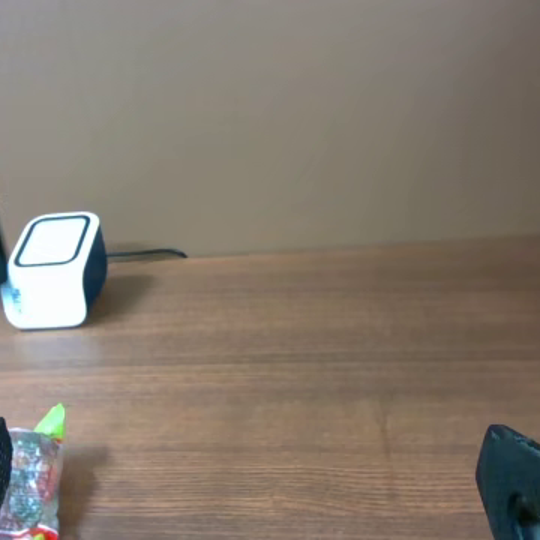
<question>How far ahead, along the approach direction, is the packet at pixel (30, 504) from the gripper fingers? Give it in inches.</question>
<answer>around 5.0 in</answer>
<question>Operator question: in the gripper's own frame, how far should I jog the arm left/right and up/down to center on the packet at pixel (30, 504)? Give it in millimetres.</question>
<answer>left by 127 mm / down by 174 mm</answer>
